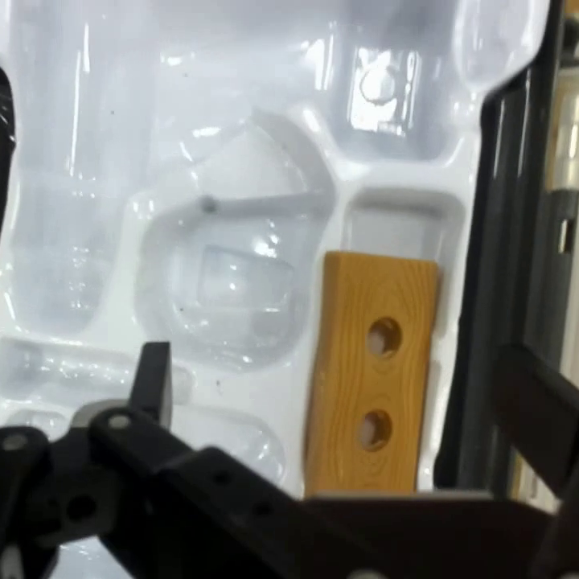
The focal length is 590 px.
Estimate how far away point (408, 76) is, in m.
0.20
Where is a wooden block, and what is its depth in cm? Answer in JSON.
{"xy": [371, 364], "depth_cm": 18.9}
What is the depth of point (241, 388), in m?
0.20
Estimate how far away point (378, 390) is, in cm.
18.9
